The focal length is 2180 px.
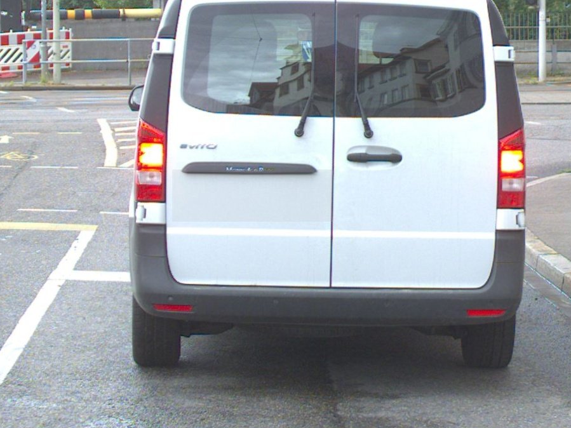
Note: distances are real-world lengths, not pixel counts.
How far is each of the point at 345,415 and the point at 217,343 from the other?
892 millimetres

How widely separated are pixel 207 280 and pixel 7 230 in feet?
25.4

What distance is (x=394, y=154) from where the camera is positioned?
31.7 feet

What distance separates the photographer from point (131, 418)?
9626mm

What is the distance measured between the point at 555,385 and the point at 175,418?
6.44 ft

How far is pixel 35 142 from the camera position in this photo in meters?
27.6

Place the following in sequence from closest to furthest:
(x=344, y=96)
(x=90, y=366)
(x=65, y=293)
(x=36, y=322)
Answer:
(x=344, y=96), (x=90, y=366), (x=36, y=322), (x=65, y=293)

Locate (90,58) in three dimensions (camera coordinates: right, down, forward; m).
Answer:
(-4.73, -3.76, 53.03)

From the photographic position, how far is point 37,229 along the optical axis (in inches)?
682

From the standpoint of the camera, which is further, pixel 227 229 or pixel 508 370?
pixel 508 370

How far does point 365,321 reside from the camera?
9669 mm

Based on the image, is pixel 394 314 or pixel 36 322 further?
pixel 36 322

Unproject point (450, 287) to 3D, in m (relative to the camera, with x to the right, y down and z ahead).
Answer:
(0.74, 0.33, 9.75)

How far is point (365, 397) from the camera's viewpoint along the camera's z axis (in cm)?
996

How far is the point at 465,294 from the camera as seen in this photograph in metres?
9.76

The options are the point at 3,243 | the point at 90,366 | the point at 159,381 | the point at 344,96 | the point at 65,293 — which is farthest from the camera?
the point at 3,243

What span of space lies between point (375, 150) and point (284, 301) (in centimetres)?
78

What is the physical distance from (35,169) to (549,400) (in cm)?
1407

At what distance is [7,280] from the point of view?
14.3 metres

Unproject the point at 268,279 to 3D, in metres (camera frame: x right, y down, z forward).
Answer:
(-0.07, 0.29, 9.73)

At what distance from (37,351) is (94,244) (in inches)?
201

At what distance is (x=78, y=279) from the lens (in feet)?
47.4

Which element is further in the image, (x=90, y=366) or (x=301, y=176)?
(x=90, y=366)
